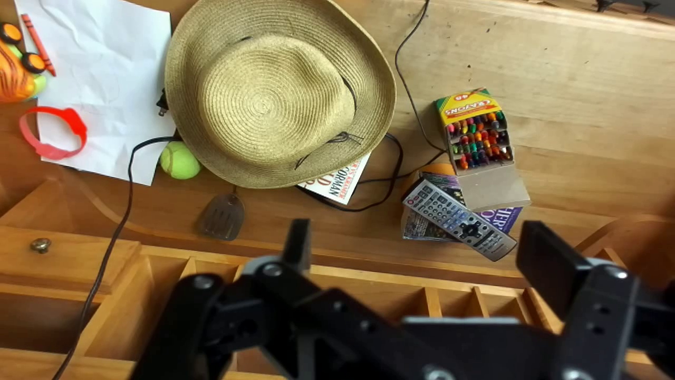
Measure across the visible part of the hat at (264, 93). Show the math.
True size ≈ 32.6 cm
Opposite edges: (166, 93), (395, 93)
Apparent size = 395 - 166 = 229 px
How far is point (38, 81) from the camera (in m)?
0.55
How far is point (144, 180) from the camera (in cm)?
63.3
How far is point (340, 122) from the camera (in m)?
0.49
